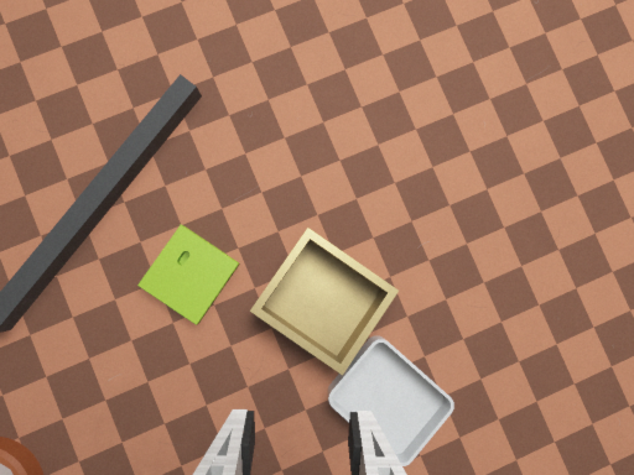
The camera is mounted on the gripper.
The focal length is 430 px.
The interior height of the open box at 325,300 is 1.2 in.
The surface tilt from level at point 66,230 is 1°.
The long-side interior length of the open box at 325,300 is 3.0 in.
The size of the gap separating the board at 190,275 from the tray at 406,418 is 4.8 in.
